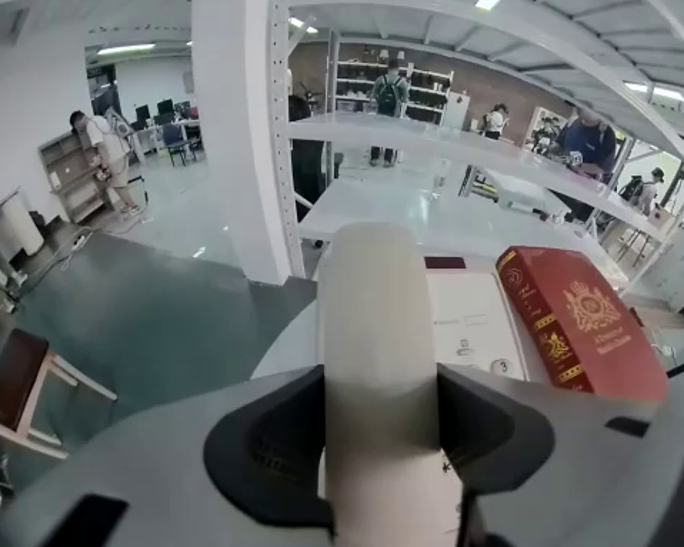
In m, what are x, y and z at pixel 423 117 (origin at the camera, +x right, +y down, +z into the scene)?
(1.845, -3.769, 4.218)

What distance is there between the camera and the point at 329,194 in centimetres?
118.7

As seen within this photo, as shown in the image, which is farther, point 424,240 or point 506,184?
point 506,184

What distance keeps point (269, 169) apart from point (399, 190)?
0.790 m

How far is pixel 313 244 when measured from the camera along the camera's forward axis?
1.951 meters

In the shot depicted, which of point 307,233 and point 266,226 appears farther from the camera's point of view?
point 307,233

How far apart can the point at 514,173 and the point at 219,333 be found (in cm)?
134.8

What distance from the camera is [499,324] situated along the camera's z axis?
139 mm

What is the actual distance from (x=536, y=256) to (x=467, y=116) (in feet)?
19.115

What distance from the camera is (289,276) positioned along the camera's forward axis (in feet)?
3.871

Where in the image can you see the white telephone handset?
[377,317]

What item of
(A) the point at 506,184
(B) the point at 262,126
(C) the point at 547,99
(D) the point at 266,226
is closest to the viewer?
(B) the point at 262,126

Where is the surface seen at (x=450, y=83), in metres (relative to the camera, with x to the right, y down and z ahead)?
(2.274, -4.293, 3.434)

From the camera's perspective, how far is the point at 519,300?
0.198 metres

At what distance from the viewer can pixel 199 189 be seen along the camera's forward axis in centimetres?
308.4

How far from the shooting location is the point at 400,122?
2.994ft

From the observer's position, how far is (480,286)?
0.157 meters

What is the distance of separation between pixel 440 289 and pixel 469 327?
0.123 feet
